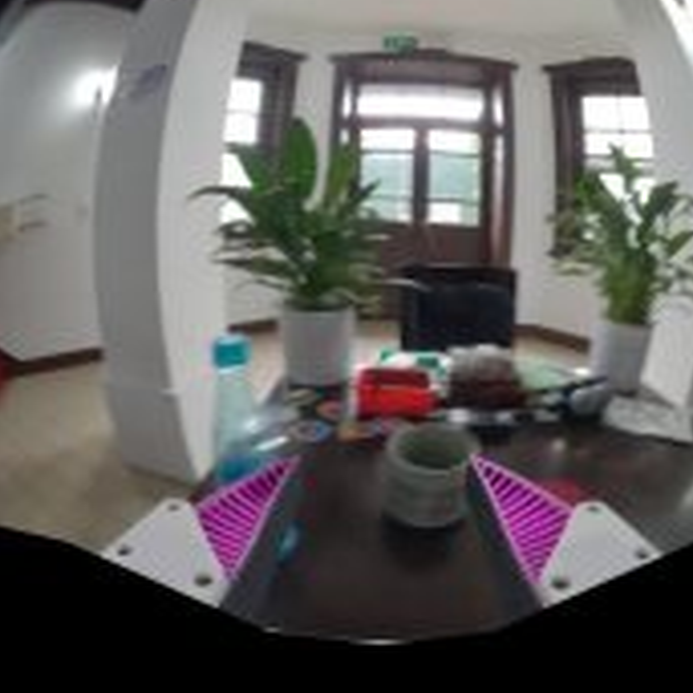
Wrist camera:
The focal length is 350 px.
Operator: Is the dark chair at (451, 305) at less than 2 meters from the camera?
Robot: Yes
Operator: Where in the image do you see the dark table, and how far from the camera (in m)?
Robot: (354, 569), 0.31 meters
